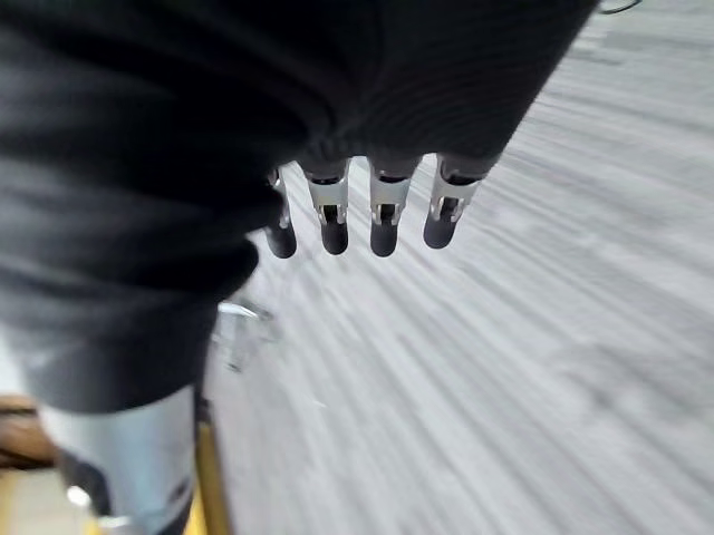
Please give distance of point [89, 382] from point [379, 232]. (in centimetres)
~15.0 cm.
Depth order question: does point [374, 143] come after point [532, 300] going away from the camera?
No.
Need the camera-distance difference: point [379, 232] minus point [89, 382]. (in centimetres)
~12.5 cm.
